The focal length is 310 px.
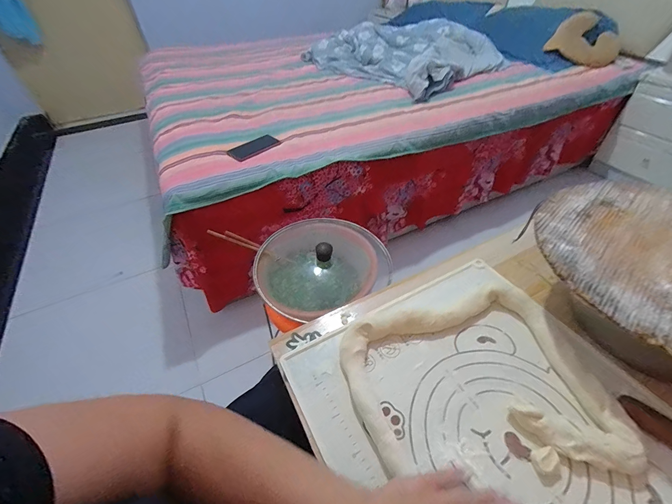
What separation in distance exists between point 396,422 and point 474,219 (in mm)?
1287

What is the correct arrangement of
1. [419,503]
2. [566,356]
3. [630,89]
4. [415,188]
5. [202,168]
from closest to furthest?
[419,503] < [566,356] < [202,168] < [415,188] < [630,89]

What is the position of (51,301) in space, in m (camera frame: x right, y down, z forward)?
(-1.119, 0.196, 1.230)

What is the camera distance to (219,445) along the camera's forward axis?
0.289 metres

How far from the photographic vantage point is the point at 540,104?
1267 millimetres

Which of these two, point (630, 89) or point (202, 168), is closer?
point (202, 168)

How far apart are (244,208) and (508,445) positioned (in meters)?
0.832

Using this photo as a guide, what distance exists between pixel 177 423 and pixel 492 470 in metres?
0.338

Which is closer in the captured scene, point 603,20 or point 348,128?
point 348,128

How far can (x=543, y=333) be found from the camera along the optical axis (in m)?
0.448

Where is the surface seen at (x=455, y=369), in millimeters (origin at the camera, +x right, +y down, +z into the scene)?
(166, 165, 436)

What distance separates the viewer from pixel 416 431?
15.07 inches

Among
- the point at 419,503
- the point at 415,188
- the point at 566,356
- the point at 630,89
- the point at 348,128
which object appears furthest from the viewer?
the point at 630,89

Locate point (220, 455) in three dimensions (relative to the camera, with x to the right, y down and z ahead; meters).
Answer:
(-0.105, 0.185, 0.284)

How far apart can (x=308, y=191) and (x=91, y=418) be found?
0.831 meters

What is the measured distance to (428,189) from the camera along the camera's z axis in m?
1.266

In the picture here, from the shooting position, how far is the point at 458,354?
1.484 feet

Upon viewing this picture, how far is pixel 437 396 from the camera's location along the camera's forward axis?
413mm

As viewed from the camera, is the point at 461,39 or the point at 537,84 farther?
the point at 461,39

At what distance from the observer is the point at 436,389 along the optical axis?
420 mm

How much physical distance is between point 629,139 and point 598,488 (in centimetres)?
183.8

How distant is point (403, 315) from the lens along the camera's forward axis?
1.550 feet

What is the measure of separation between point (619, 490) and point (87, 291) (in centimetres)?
161.8
